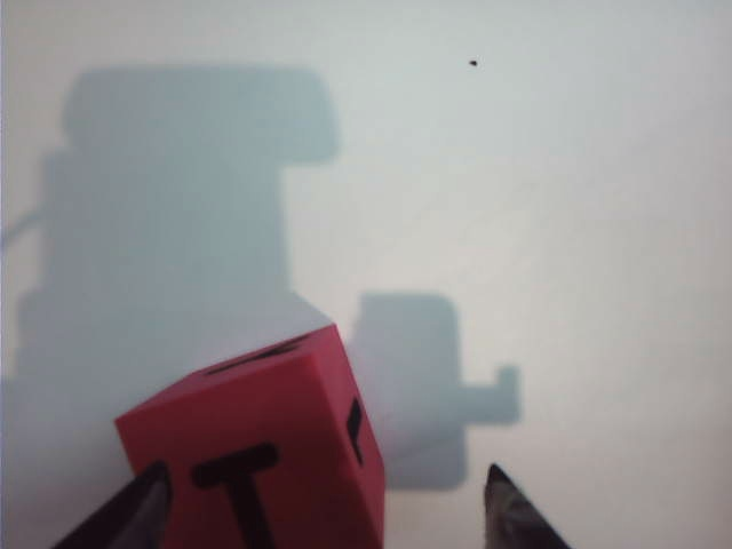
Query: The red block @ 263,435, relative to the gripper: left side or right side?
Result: left
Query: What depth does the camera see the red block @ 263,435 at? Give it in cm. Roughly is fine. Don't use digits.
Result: twelve centimetres
